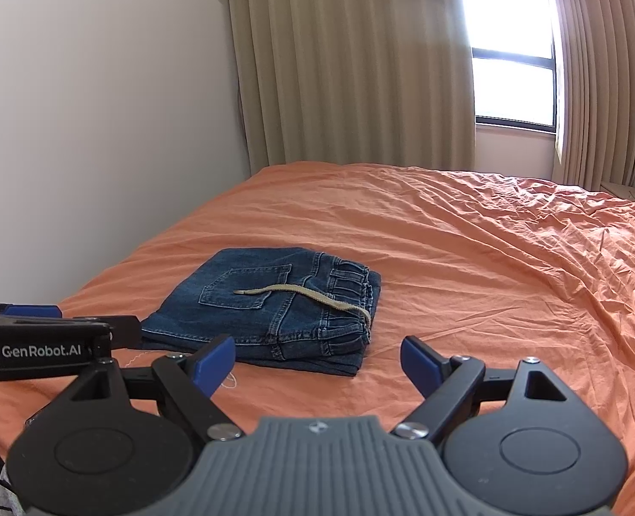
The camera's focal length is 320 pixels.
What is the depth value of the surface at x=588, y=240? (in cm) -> 55.5 centimetres
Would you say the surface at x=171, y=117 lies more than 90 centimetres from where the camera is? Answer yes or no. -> Yes
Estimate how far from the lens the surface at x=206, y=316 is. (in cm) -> 46.6 centimetres
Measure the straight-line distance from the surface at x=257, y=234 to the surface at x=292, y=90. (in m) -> 1.331 metres
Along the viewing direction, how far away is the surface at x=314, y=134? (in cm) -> 174.3 centimetres
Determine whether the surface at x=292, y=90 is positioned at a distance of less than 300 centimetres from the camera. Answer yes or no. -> Yes
